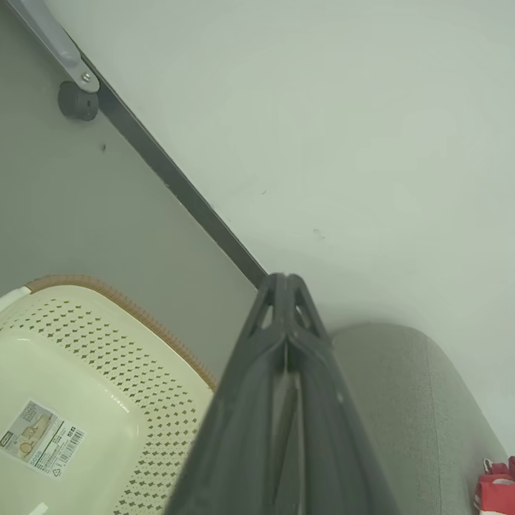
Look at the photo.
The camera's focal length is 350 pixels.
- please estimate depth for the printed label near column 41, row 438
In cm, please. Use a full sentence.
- The z-distance from the camera to the printed label near column 41, row 438 is 40.7 cm.
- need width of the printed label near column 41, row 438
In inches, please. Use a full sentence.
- To grasp the printed label near column 41, row 438, the gripper must open about 3.2 in.
